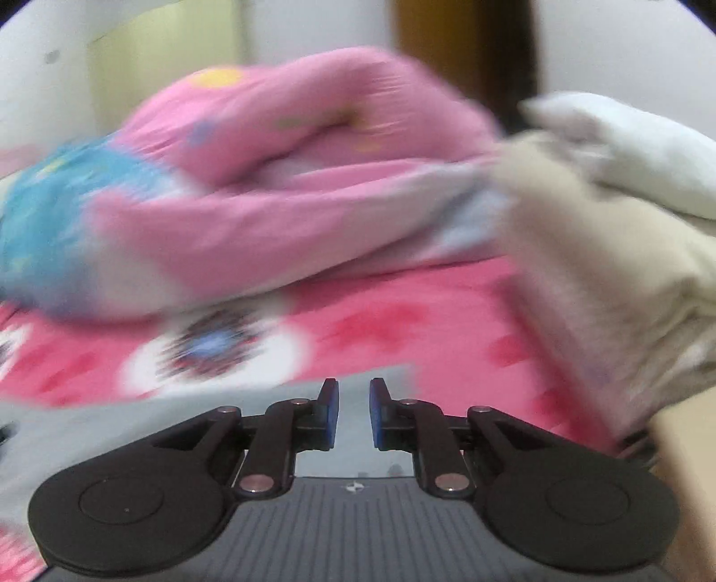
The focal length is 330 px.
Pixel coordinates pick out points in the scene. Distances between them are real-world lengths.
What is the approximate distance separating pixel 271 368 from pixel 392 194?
0.790 ft

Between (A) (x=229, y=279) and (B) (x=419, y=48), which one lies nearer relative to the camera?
(A) (x=229, y=279)

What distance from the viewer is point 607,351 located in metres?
0.175

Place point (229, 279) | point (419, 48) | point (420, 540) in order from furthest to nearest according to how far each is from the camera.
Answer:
point (419, 48)
point (229, 279)
point (420, 540)

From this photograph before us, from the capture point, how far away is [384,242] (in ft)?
1.379

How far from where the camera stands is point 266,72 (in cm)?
39.3

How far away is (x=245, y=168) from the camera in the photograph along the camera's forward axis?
0.494 m

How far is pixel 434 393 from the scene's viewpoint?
293 millimetres

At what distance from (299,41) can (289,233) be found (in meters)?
2.257

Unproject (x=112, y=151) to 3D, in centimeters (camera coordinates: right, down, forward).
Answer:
(-44.6, -28.4, 44.6)

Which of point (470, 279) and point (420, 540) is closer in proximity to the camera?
point (420, 540)

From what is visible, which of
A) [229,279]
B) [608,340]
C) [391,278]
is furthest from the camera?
[391,278]

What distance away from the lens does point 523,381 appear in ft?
0.931

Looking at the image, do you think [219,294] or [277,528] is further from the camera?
[219,294]

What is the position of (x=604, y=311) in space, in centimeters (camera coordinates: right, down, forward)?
(15.8, 0.3, 16.9)

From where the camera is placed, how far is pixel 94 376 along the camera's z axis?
0.351 m

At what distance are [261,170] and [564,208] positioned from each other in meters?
0.451

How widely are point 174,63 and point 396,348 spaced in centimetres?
222.3

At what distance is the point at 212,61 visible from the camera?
1.503 meters

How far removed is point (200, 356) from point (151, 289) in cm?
11.3

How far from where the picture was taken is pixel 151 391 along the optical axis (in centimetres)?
32.5

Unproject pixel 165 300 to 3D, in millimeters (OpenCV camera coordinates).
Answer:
(-249, -8, 392)

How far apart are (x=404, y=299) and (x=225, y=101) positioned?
398 mm
